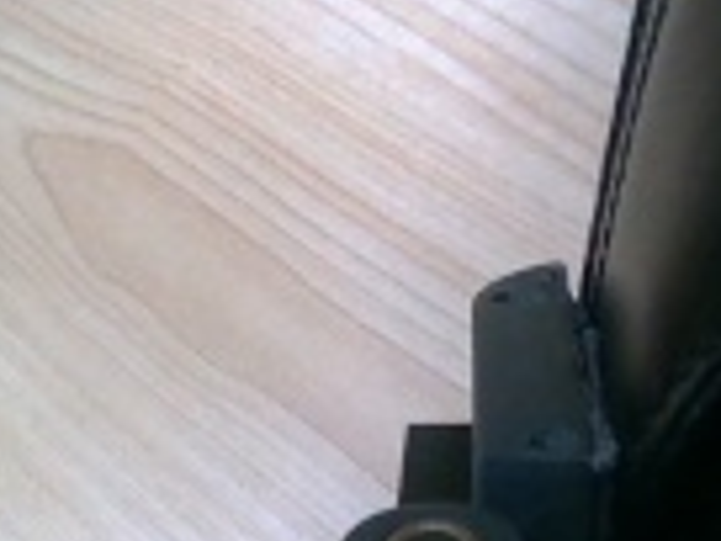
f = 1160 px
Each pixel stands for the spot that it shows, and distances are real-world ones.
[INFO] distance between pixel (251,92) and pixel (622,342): 0.13 meters
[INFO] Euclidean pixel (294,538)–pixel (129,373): 0.05 meters
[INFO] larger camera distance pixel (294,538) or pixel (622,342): pixel (294,538)
